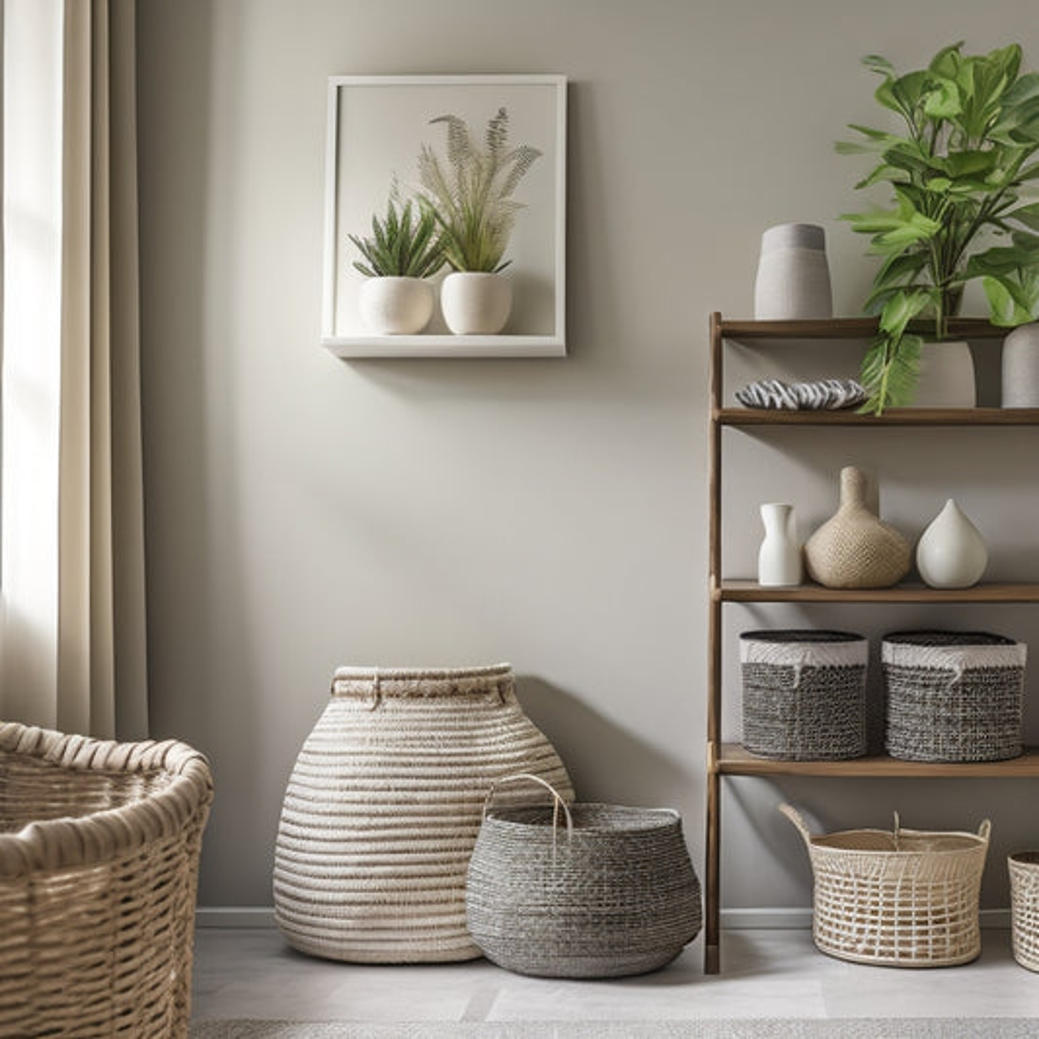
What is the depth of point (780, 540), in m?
2.65
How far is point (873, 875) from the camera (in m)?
2.52
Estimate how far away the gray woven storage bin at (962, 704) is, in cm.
259.0
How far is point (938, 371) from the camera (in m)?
2.65
